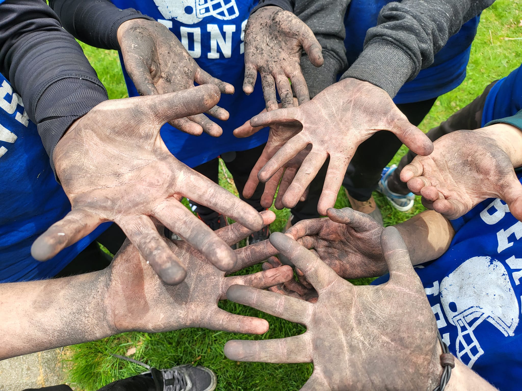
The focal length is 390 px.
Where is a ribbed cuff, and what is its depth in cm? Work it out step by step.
Location: (65, 107)
Edge pixels: (40, 136), (90, 78)
Apparent size = √((90 - 40)² + (136 - 78)²) = 77 px
Actual size ≈ 8.8 cm
Depth = focal length · actual size / apparent size = 390 · 8.8 / 77 = 44.6 cm
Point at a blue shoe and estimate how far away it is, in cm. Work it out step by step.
Location: (393, 196)
Edge pixels: (382, 169), (407, 210)
Apparent size = √((407 - 382)² + (210 - 169)²) = 48 px
Actual size ≈ 12.2 cm
Depth = focal length · actual size / apparent size = 390 · 12.2 / 48 = 99.1 cm
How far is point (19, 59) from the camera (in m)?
0.463
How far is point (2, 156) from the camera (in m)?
0.455
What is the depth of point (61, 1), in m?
0.608
